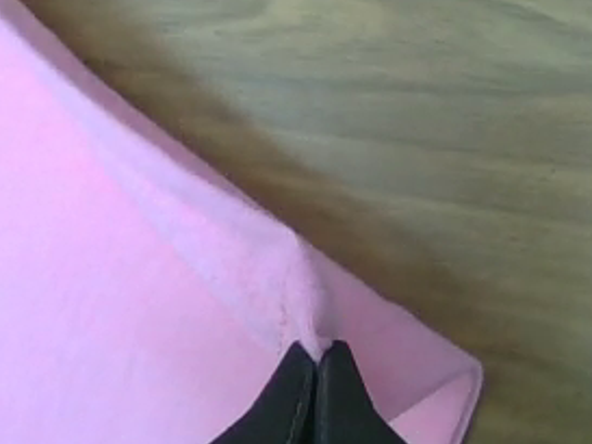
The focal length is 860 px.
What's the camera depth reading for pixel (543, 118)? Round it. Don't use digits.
eighteen centimetres
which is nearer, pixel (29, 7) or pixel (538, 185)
pixel (538, 185)
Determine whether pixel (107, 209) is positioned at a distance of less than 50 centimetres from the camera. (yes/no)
yes
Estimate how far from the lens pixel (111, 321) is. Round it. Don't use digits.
twenty centimetres
